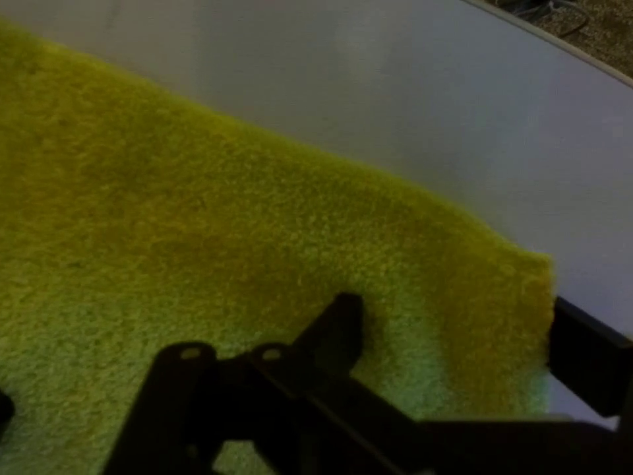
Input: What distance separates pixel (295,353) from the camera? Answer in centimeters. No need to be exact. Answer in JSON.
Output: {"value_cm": 12}
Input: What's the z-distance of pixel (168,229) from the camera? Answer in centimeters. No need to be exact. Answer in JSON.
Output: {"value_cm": 15}
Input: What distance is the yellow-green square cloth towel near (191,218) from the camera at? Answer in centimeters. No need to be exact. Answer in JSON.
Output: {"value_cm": 15}
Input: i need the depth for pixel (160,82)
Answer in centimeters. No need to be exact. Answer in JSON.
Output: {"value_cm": 15}
